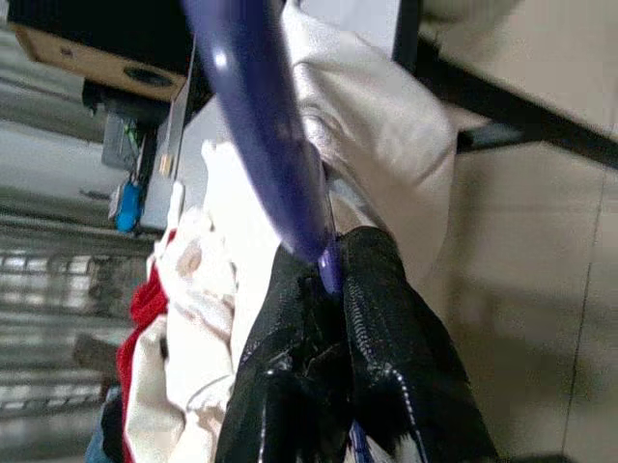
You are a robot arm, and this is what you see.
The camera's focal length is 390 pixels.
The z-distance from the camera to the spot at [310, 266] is 73mm.
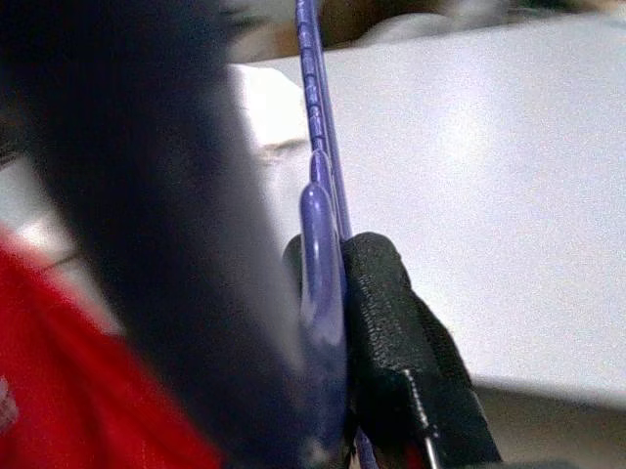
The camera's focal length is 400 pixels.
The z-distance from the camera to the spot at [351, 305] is 68mm.
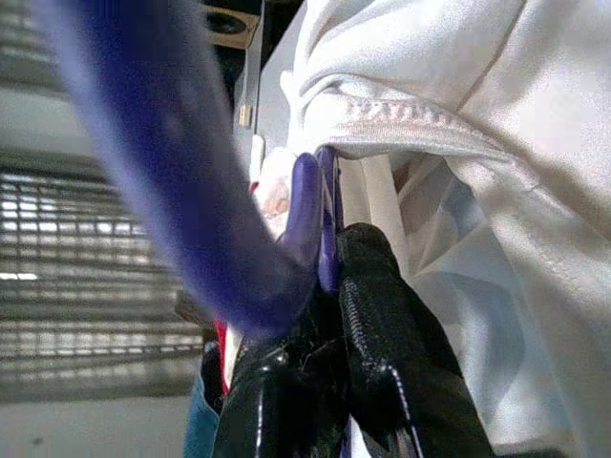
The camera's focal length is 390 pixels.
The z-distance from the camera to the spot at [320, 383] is 61mm.
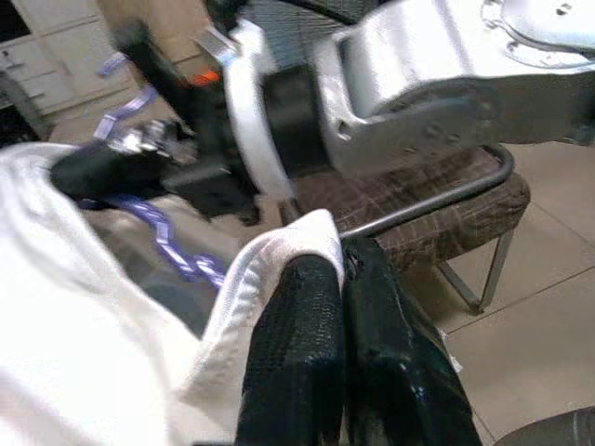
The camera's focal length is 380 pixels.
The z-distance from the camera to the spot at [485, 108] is 142mm.
